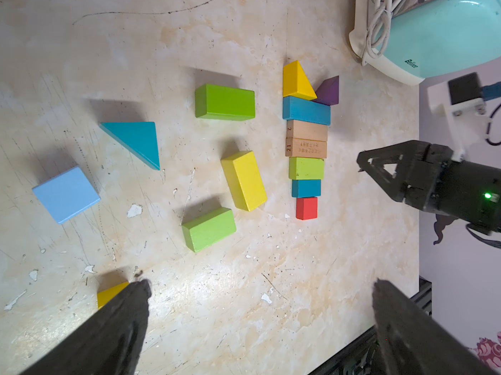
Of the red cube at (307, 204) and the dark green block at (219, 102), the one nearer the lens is the dark green block.
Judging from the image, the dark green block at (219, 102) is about 6.5 centimetres long.
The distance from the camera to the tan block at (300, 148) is 34.0 centimetres.
